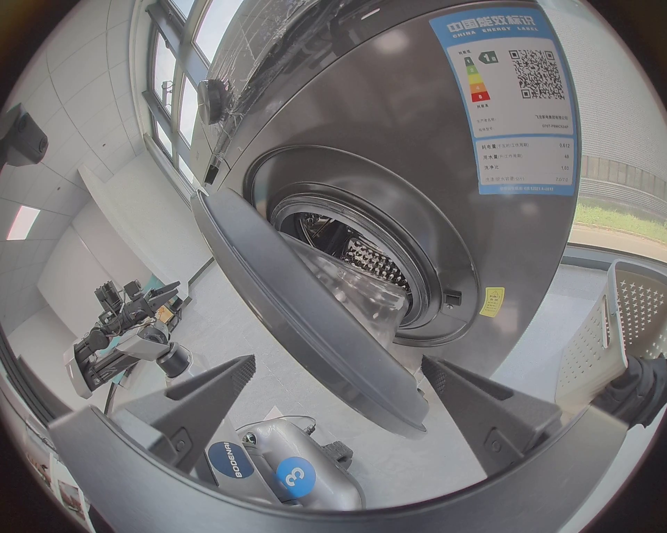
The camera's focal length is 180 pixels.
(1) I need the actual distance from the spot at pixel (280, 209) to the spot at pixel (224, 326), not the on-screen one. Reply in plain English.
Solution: Straight-line distance, the spot at pixel (280, 209) to the spot at pixel (224, 326): 151.4 centimetres.
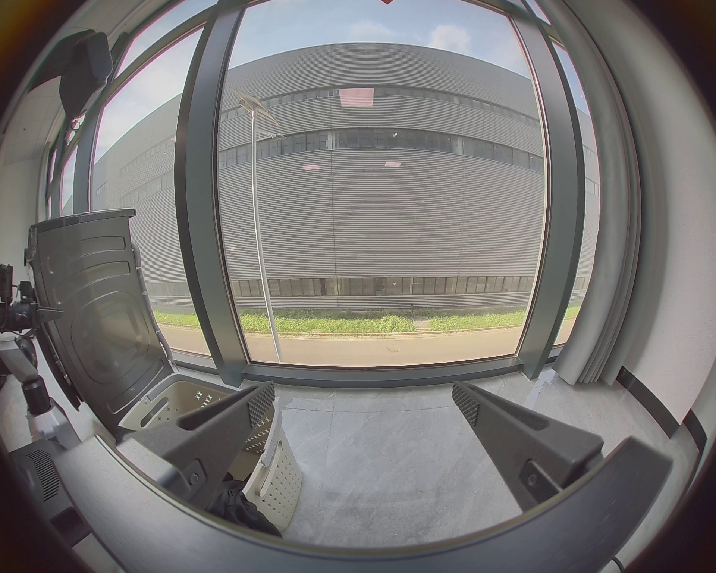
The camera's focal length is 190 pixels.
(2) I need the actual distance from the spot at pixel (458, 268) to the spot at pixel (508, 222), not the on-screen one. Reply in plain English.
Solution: Straight-line distance, the spot at pixel (458, 268) to the spot at pixel (508, 222): 26.5 centimetres.
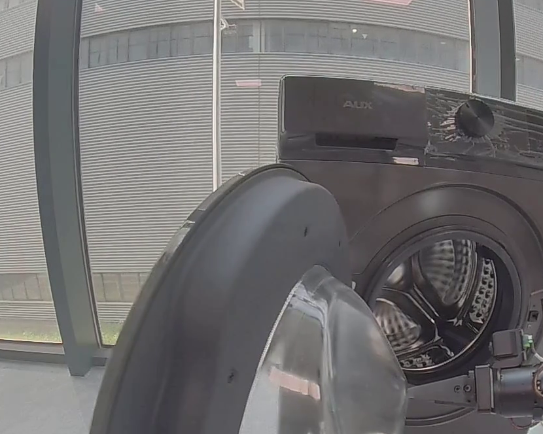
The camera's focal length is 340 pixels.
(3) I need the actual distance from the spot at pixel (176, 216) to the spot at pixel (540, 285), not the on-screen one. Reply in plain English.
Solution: Straight-line distance, the spot at pixel (176, 216) to the spot at pixel (540, 285): 106.0 centimetres.
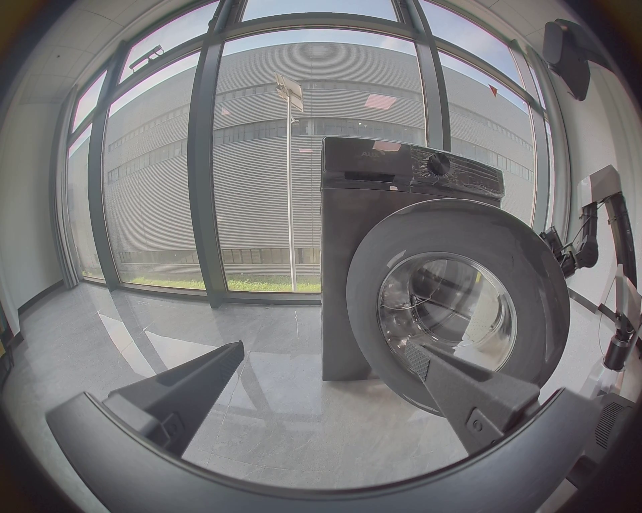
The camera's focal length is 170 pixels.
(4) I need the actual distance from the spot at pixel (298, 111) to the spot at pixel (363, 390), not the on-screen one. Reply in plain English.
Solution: Straight-line distance, the spot at pixel (298, 111) to the spot at pixel (363, 390): 145.9 centimetres.
